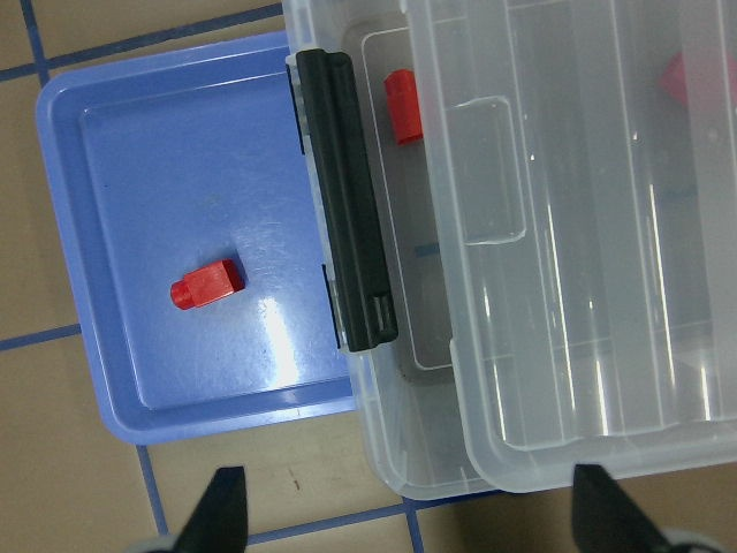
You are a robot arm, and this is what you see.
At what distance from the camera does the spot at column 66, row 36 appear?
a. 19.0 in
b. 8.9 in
a
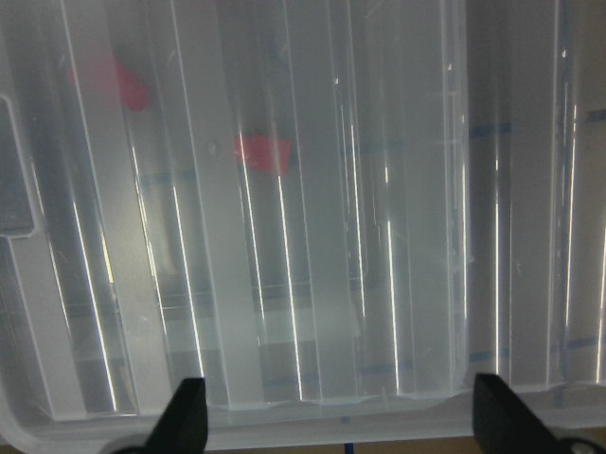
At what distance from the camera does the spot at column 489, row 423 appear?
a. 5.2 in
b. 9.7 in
a
